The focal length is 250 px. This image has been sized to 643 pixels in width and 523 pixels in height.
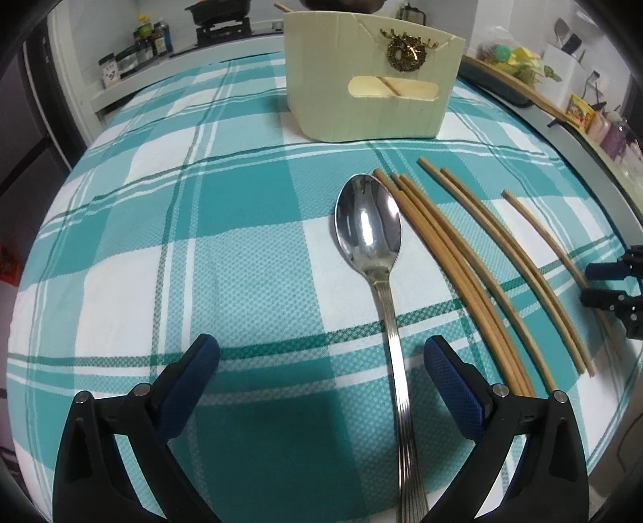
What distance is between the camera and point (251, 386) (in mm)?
105

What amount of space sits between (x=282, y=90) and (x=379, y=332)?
33.8 centimetres

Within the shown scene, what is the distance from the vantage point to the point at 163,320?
11.9cm

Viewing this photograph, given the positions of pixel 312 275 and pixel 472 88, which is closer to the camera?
pixel 312 275

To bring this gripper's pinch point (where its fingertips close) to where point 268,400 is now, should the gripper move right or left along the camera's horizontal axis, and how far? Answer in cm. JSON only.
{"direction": "left", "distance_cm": 2.3}

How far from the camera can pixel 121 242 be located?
147 millimetres

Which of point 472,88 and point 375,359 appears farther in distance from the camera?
point 472,88

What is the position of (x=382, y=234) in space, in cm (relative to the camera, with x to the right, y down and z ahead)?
(3.6, -1.8, 13.8)

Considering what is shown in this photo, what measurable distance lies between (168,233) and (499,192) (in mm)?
286

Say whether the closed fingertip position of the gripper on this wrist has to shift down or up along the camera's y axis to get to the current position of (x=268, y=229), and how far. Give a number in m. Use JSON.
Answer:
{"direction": "up", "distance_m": 0.058}

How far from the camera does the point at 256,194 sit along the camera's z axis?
0.556ft

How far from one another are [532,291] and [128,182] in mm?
369

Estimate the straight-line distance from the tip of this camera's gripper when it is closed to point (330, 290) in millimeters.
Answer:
23

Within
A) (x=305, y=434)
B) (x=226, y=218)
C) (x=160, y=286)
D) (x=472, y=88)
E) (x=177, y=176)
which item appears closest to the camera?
(x=305, y=434)

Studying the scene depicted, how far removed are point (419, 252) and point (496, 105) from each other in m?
0.540

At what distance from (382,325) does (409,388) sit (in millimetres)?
35

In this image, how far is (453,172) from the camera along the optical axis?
0.192 meters

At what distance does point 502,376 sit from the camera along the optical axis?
103 mm

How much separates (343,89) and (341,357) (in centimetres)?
19.2

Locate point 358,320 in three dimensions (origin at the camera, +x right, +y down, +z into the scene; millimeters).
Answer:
(20, 27, 123)

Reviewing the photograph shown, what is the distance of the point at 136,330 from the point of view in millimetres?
114

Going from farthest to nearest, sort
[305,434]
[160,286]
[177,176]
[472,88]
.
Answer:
1. [472,88]
2. [177,176]
3. [160,286]
4. [305,434]

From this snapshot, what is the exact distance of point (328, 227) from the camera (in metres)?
0.154

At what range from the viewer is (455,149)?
0.217 m

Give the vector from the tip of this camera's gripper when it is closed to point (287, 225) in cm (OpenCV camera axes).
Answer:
(-2.0, -6.0, 2.4)

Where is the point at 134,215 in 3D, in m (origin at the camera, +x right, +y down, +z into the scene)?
(-0.154, -0.043, 0.162)
